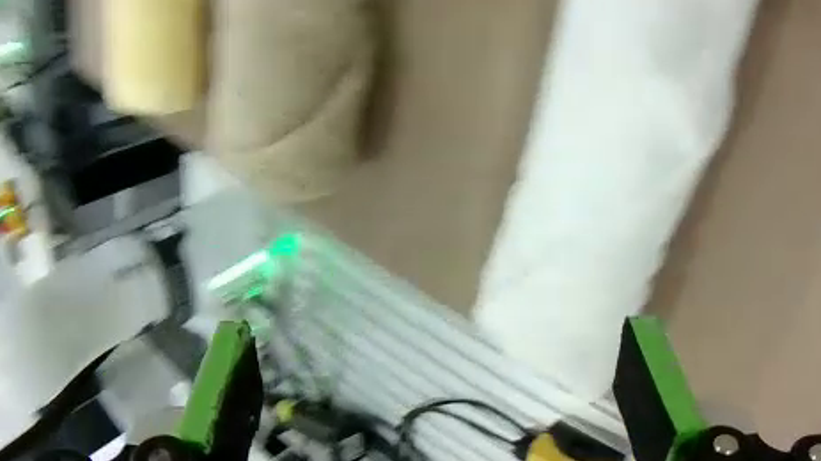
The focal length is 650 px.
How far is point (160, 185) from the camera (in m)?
2.090
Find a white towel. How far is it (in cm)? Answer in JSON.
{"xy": [633, 110], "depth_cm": 22.8}
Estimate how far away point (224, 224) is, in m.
0.755
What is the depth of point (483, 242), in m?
0.378
